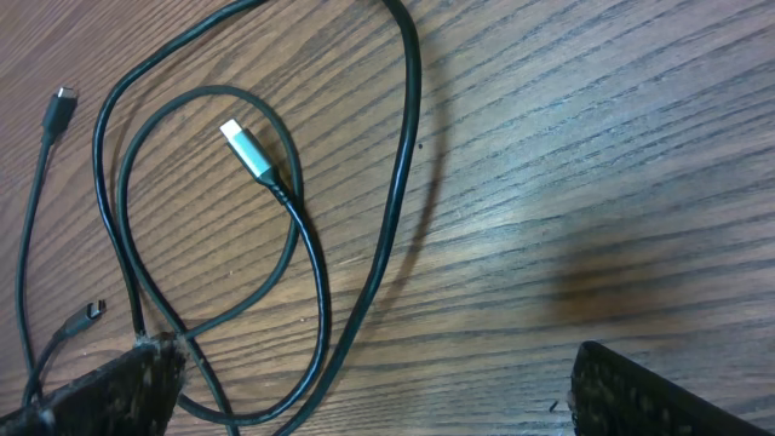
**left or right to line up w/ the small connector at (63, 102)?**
Left

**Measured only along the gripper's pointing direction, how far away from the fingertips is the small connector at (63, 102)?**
Roughly 179 mm

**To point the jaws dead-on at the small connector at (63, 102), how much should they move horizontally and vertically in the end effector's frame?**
Left: 203 mm and up: 35 mm

